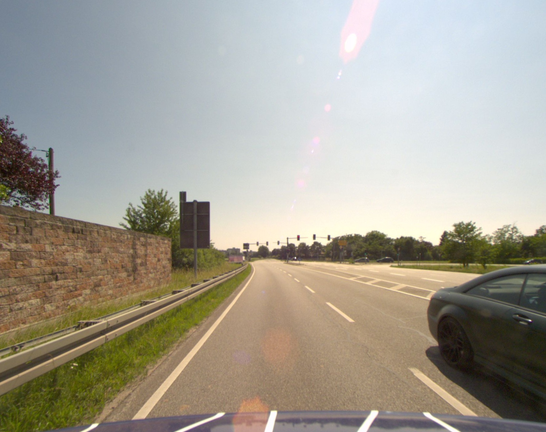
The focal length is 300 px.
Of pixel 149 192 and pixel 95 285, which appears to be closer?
pixel 95 285

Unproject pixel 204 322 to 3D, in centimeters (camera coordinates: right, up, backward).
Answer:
(-185, -283, -763)

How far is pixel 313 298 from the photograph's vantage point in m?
11.6

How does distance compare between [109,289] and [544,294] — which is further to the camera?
[109,289]

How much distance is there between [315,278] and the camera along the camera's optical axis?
21867 mm

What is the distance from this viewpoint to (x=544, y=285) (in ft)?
11.3

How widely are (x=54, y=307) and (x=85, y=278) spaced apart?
1215 millimetres

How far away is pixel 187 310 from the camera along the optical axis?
26.6 ft

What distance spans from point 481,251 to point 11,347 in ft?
178

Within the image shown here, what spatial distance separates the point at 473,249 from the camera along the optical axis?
43.6 m

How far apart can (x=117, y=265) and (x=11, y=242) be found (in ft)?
12.6

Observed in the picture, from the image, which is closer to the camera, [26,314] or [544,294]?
[544,294]

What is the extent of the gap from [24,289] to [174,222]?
20.4 meters

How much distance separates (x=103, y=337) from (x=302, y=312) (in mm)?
6038

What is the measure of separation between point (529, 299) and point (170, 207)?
2448 centimetres

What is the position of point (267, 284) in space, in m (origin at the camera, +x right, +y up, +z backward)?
(-0.36, -4.26, -18.07)

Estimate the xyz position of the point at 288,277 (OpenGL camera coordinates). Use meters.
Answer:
(1.31, -5.04, -23.89)

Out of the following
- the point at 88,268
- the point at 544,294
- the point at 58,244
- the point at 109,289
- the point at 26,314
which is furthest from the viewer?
the point at 109,289

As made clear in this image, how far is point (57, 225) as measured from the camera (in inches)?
256

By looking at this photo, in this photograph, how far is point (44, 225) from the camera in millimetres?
6076

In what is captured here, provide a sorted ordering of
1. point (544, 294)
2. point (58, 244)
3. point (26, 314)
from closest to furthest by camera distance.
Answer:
1. point (544, 294)
2. point (26, 314)
3. point (58, 244)

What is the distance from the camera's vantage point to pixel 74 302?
6772 mm

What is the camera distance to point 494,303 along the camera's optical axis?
10.8ft
